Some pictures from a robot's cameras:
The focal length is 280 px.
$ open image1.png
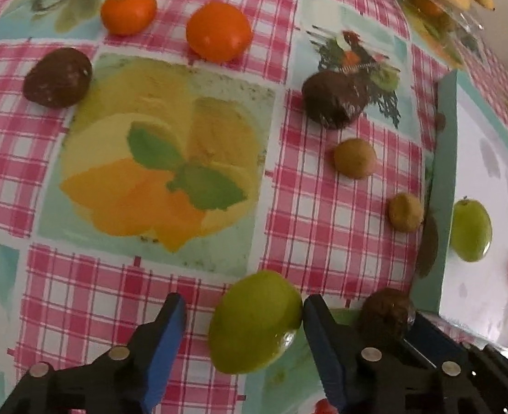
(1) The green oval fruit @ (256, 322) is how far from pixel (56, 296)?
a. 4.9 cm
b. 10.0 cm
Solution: b. 10.0 cm
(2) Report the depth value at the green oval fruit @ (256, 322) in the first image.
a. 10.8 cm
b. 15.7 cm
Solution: a. 10.8 cm
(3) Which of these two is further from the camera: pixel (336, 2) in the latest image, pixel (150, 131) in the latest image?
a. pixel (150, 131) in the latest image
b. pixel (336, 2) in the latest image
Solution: b. pixel (336, 2) in the latest image
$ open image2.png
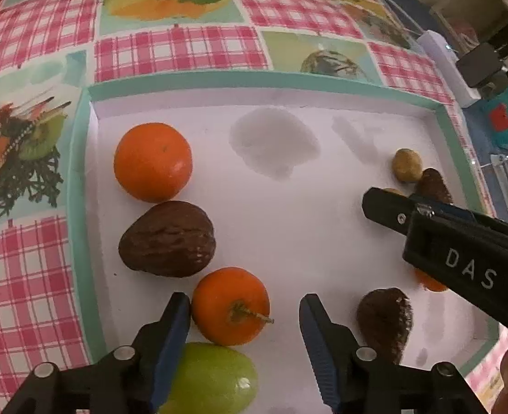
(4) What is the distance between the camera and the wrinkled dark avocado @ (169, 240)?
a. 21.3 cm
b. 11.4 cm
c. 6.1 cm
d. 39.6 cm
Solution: b. 11.4 cm
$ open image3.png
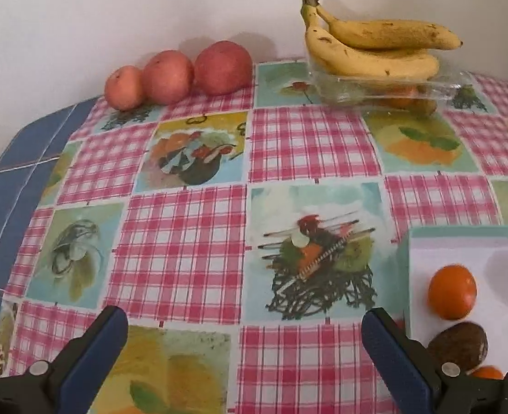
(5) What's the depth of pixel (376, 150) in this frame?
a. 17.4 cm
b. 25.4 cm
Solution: b. 25.4 cm
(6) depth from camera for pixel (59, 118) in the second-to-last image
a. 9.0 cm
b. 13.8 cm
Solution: b. 13.8 cm
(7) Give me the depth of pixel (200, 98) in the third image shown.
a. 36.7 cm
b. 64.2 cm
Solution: a. 36.7 cm
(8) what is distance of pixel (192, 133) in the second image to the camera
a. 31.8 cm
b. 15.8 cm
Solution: b. 15.8 cm
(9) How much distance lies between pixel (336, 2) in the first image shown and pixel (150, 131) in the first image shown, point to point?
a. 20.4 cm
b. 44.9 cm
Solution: a. 20.4 cm
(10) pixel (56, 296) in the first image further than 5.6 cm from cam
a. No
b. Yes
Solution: b. Yes
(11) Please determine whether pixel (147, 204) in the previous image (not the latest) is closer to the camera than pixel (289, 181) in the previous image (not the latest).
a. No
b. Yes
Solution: b. Yes
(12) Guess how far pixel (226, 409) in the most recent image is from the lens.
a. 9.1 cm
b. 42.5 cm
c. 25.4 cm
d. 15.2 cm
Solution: d. 15.2 cm
